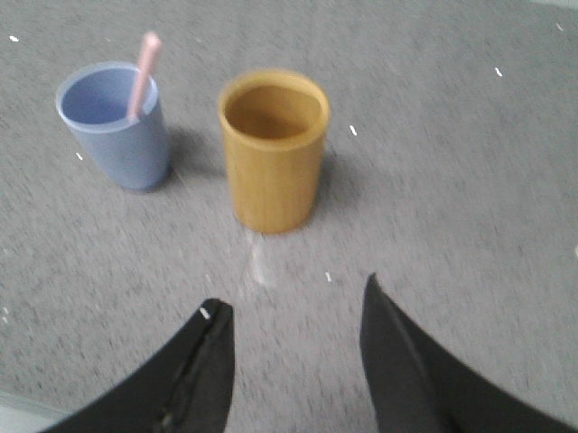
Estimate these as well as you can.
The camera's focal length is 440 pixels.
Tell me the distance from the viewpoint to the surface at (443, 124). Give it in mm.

Estimated at 498 mm.

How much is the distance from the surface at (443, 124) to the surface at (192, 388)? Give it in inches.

Estimated: 18.8 in.

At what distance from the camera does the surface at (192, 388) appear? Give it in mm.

79 mm.

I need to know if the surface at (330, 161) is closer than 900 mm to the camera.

yes

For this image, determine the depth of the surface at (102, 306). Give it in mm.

It's about 377 mm away.

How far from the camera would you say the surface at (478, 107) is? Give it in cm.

I'd say 51.2 cm.

